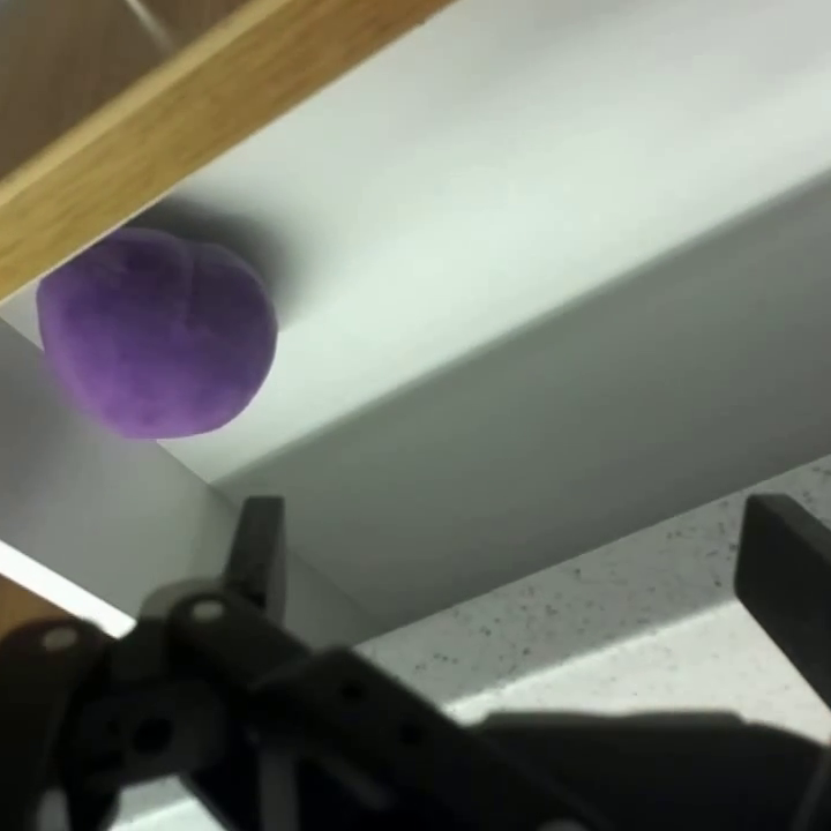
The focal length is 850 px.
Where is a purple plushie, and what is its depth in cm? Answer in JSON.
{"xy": [156, 334], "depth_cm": 26.1}
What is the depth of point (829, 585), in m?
0.130
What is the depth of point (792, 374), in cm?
37.6
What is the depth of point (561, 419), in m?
0.388
